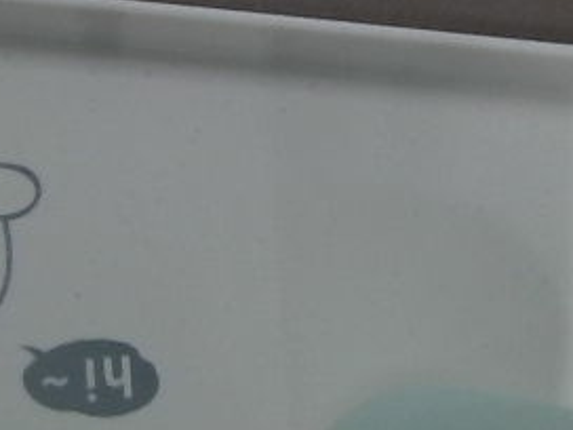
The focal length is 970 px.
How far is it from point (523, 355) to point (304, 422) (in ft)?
0.171

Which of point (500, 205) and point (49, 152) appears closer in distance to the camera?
point (49, 152)

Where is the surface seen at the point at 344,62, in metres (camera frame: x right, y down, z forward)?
(0.013, -0.034, 0.218)

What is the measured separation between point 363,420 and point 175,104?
8.1 centimetres

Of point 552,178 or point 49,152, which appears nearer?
point 49,152

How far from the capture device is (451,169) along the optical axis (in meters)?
0.225

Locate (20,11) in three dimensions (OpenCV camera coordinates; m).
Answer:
(-0.057, -0.044, 0.203)

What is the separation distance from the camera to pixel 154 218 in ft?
0.698

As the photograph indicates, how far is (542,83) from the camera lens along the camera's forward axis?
0.228 metres

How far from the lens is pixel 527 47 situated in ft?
0.740

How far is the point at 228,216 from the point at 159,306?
0.082 feet

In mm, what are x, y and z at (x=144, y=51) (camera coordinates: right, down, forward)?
(-31, -36, 210)

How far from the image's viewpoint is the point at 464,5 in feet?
0.749

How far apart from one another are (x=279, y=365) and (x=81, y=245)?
0.168 feet

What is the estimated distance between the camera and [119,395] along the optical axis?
0.213 meters

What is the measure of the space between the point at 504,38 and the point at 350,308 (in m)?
0.072

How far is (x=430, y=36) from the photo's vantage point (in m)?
0.220

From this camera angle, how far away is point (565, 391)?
232mm

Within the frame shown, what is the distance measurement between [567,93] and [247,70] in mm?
74

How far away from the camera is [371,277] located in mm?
223
